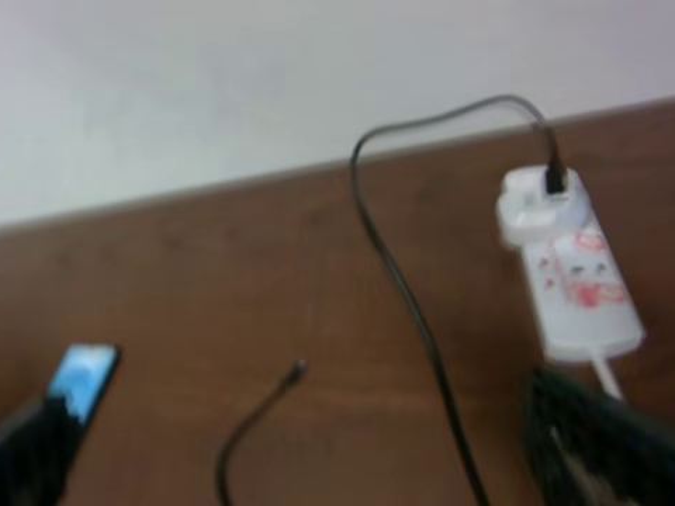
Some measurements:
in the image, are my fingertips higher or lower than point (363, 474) Higher.
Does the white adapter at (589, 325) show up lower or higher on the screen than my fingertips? Higher.
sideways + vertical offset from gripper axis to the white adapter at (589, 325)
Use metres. 0.229 m right; 0.120 m down.
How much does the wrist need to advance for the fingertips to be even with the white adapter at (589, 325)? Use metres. 0.215 m.
